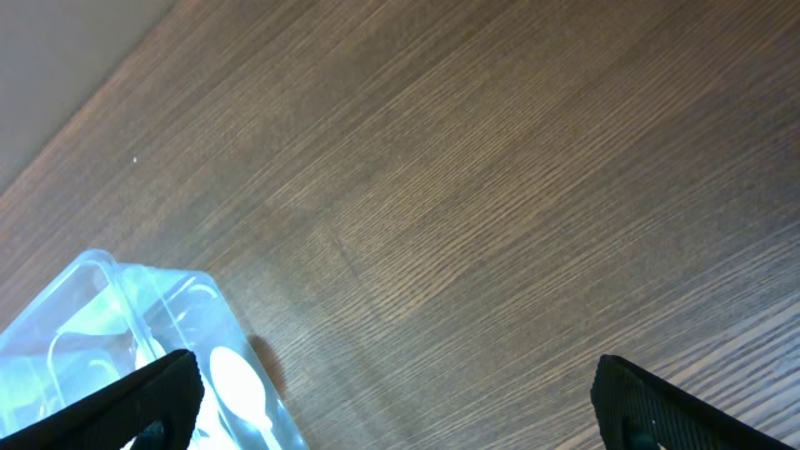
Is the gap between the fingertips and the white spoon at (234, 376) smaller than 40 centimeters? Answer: yes
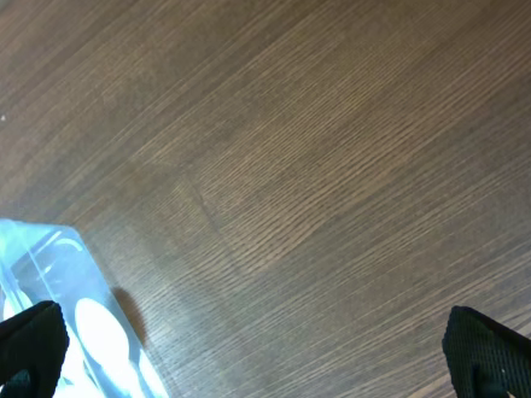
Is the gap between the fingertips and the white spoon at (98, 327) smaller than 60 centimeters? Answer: yes
